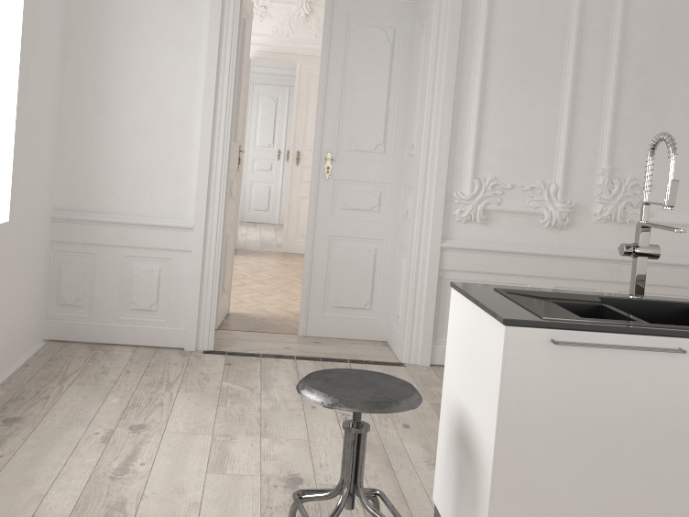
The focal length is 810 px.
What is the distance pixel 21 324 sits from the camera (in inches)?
177

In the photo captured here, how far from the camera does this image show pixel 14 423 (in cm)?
361

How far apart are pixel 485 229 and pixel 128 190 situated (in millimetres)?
2274

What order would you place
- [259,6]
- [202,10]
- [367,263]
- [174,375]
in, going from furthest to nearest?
[259,6] → [367,263] → [202,10] → [174,375]

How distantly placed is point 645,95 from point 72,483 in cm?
413

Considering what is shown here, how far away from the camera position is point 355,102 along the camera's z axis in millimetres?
5597

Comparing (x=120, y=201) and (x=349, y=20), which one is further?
(x=349, y=20)

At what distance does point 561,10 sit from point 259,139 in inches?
366

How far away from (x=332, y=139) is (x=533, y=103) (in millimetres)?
1387

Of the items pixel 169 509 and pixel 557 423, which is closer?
pixel 557 423

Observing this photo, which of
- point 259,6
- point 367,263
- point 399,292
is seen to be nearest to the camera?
point 399,292

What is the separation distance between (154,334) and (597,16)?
346 centimetres

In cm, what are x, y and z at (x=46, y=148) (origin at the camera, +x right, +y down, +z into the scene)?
(-174, -64, 464)

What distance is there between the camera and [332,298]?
5.79 meters

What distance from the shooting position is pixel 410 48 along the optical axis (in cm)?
560

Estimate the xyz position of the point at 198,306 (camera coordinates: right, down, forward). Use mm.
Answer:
(-914, 298, 5078)

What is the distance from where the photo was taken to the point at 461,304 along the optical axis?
2.75m

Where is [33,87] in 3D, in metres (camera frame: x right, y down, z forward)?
(-1.68, -0.92, 4.25)

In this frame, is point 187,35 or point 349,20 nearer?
point 187,35

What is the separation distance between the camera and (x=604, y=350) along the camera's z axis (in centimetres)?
231

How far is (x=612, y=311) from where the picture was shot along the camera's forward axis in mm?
2647

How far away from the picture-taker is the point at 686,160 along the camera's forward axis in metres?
5.33

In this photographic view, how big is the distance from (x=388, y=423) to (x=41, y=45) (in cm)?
274
